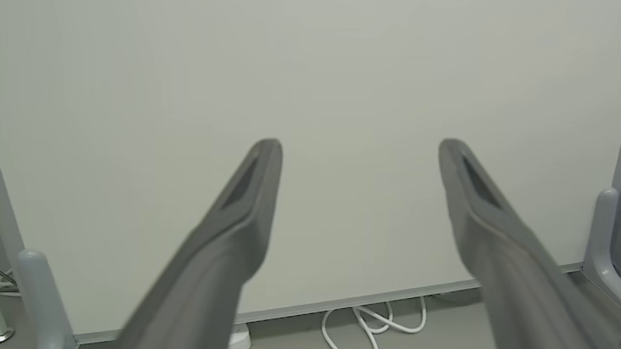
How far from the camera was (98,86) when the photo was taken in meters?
0.573

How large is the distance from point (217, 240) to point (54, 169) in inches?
25.02

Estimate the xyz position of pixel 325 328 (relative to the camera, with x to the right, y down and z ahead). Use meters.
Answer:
(0.032, 0.284, 0.814)

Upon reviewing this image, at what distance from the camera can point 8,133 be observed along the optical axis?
0.596 metres

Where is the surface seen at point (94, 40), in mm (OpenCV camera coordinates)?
(-271, -171, 546)

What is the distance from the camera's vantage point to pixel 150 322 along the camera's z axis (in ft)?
0.223

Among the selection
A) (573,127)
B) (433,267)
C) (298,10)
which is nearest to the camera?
(298,10)

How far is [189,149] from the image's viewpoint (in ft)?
2.030

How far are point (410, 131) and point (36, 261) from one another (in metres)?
0.587

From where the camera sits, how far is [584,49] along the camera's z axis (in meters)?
0.580

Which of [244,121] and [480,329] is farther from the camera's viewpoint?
[480,329]

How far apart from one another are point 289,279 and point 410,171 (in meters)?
0.274

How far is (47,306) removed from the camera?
709mm

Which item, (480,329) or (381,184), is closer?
(381,184)

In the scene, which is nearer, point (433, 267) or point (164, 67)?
point (164, 67)

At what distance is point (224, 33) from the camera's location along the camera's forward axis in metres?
0.549

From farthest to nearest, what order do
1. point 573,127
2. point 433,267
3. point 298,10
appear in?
1. point 433,267
2. point 573,127
3. point 298,10

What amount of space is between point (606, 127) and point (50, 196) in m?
0.880

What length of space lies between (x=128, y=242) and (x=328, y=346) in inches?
14.91

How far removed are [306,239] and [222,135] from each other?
21.8cm

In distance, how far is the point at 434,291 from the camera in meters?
0.774

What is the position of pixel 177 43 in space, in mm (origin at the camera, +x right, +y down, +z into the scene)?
(-171, -172, 553)

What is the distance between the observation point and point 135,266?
700 mm
